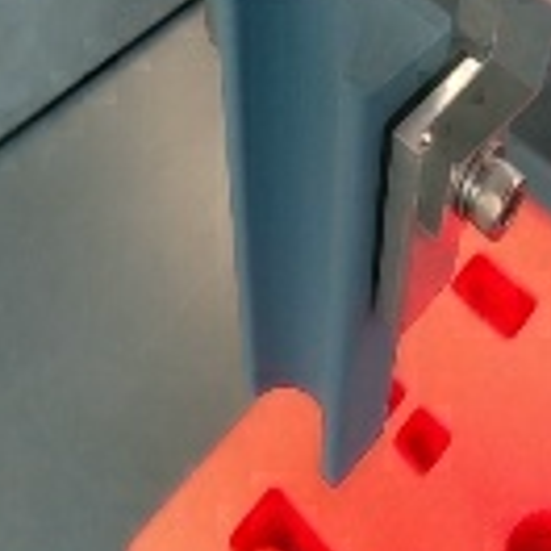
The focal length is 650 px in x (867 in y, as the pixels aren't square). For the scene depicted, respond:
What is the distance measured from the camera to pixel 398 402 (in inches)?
11.24

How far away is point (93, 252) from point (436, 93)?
31.7 cm

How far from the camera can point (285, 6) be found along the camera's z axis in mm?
121

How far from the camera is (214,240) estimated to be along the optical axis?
15.65 inches

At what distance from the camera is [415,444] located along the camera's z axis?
28.2 centimetres

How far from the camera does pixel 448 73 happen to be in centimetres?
11.2

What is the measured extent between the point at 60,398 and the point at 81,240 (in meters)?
0.09

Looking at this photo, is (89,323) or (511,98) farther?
(89,323)

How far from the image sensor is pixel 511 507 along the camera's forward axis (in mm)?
253

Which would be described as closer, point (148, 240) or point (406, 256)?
point (406, 256)

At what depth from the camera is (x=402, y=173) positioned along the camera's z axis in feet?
0.37

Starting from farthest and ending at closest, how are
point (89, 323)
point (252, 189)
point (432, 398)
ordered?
1. point (89, 323)
2. point (432, 398)
3. point (252, 189)

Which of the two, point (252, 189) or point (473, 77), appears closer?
point (473, 77)

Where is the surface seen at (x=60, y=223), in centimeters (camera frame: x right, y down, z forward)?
(-13.3, -2.4, 41.1)

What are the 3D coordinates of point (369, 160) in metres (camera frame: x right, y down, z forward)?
(0.016, -0.015, 0.114)

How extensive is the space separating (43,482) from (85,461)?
2.1 centimetres

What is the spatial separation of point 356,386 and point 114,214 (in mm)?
289

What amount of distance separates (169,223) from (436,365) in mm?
189

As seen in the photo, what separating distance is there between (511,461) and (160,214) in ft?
0.79

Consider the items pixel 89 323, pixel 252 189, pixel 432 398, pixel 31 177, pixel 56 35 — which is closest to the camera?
pixel 252 189

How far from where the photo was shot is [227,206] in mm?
410

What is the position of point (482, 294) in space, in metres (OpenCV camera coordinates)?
(0.104, 0.007, 0.323)

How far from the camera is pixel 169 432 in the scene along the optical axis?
0.34 m
